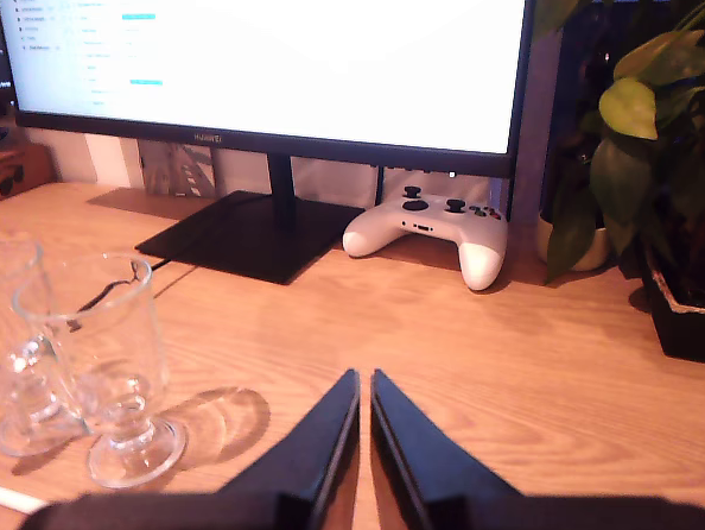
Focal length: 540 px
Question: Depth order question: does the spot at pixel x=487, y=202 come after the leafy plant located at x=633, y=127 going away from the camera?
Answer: Yes.

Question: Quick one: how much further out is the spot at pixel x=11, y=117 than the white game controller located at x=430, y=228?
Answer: Roughly 260 millimetres.

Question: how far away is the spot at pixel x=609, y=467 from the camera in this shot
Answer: Roughly 285 millimetres.

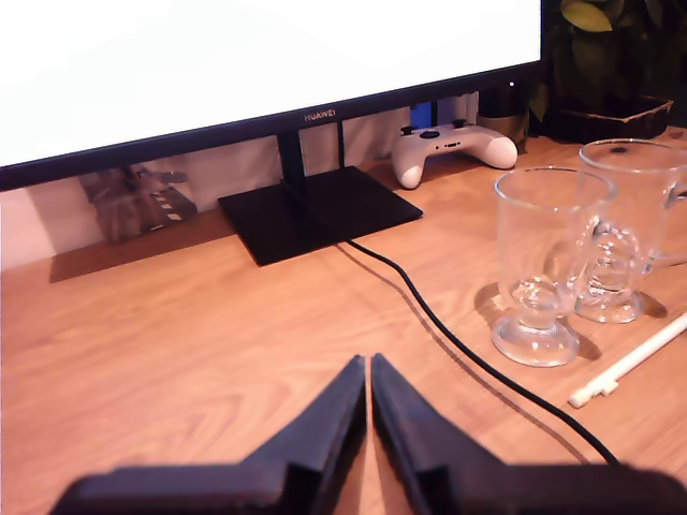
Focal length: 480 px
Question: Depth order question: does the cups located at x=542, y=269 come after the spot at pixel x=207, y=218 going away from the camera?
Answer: No.

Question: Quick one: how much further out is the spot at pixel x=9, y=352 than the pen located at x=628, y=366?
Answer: Roughly 59 millimetres.

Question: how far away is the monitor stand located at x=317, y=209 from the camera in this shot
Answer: Roughly 518 millimetres.

